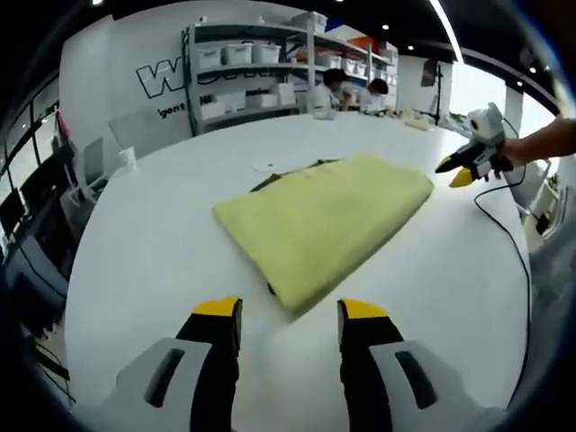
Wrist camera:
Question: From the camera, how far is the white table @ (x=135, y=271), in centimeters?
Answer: 18.2 cm

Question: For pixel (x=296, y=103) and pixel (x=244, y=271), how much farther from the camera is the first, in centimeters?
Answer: 195.5 cm

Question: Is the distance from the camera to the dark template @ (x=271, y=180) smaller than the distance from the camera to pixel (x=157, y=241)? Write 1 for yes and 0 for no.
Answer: 0

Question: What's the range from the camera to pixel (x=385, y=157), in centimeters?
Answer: 45.8 cm

